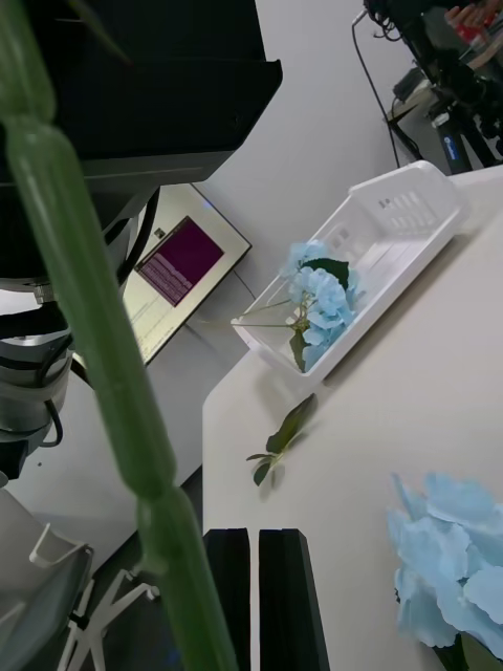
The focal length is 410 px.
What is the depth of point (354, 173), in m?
2.24
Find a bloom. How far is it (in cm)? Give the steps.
Position in the image: (451, 550)
Edges: (445, 475), (445, 646)
Apparent span = 646 - 475 = 171 px
Actual span ≈ 8.4 cm
Depth = focal length · actual span / apparent span = 410 · 8.4 / 171 = 20.1 cm
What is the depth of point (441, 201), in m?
0.60
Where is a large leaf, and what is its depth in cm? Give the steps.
Position in the image: (293, 423)
Edges: (270, 452), (314, 396)
Apparent span = √((314 - 270)² + (452 - 396)²) = 71 px
Actual span ≈ 10.5 cm
Depth = focal length · actual span / apparent span = 410 · 10.5 / 71 = 60.6 cm
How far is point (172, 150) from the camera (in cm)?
8.3
